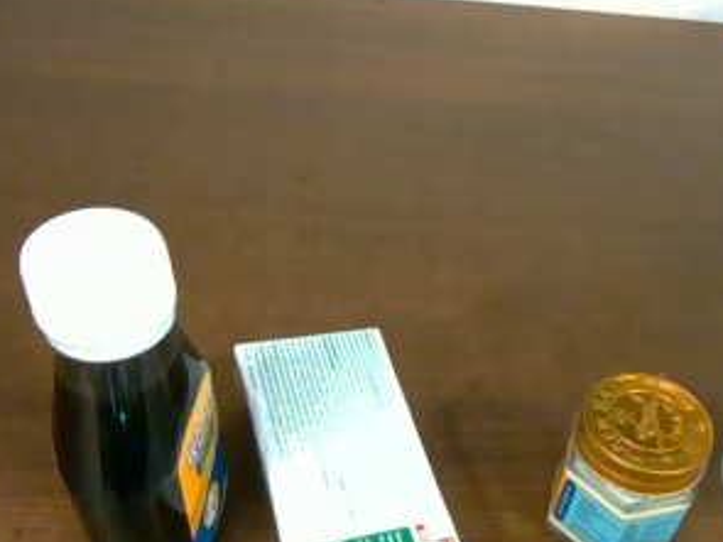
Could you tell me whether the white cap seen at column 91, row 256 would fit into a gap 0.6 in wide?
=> no
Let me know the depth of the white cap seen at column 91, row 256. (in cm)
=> 17.1
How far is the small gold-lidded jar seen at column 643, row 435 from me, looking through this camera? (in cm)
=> 23.0
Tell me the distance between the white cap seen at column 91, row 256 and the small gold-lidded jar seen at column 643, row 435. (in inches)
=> 6.0
